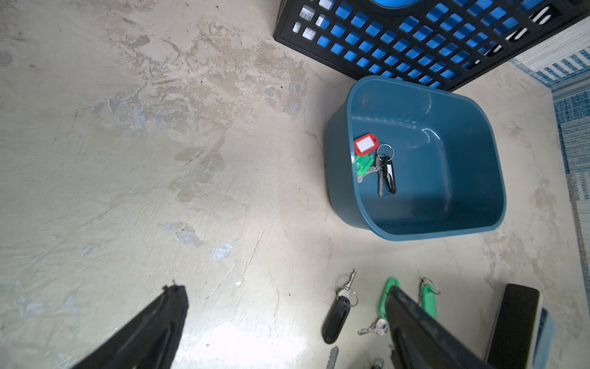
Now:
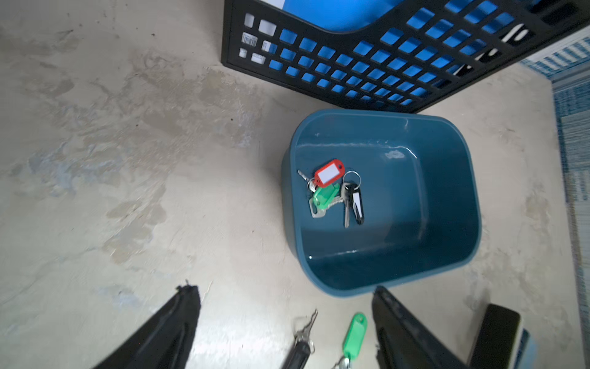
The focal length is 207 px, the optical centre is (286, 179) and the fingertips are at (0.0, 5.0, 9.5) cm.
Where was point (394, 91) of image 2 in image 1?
[425, 73]
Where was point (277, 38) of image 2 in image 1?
[334, 12]
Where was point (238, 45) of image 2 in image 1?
[295, 19]
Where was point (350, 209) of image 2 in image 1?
[384, 178]
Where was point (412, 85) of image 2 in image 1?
[442, 67]
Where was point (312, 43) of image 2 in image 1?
[363, 18]
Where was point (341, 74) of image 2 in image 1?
[381, 53]
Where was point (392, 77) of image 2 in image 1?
[426, 57]
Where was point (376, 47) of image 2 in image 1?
[420, 23]
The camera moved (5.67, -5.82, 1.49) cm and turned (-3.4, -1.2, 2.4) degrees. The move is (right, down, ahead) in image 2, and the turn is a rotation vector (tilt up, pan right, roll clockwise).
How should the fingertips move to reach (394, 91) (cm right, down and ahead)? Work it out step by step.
Match in image 1: (425, 73)
Lens distortion: small
Without the rotation = (425, 73) rotated by (3.4, 1.2, -2.4) degrees = (431, 49)
Parallax in y = 49 - 91 = -42 px
Pixels from centre = 49 - 179 = -130 px
Depth = (focal length · move down - pixels from centre · move ahead) / parallax = (207 · (-5.82) - (-130) · 1.49) / (-42) = (-1204.74 - (-193.7)) / (-42) = -1011.04 / (-42) = 24.1 cm
Right of the camera ≈ 12.7 cm
Down from the camera ≈ -9.5 cm
From the fingertips = (right, down, depth) - fingertips = (12.7, -9.5, 24.1) - (0.0, 5.0, 9.5) = (12.7, -14.5, 14.6) cm
Between the fingers? no
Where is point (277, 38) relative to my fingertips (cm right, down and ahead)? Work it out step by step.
Match in image 1: (334, 12)
Lens distortion: small
Without the rotation = (334, 12) rotated by (3.4, 1.2, -2.4) degrees = (334, -12)
Parallax in x = 334 - 277 = 57 px
Pixels from centre = 334 - 286 = 48 px
Depth = (focal length · move right - pixels from centre · move ahead) / parallax = (207 · 5.67 - 48 · 1.49) / 57 = (1173.69 - 71.52) / 57 = 1102.17 / 57 = 19.3 cm
Right of the camera ≈ -0.7 cm
Down from the camera ≈ -12.3 cm
From the fingertips = (right, down, depth) - fingertips = (-0.7, -12.3, 19.3) - (0.0, 5.0, 9.5) = (-0.7, -17.3, 9.8) cm
Between the fingers? no
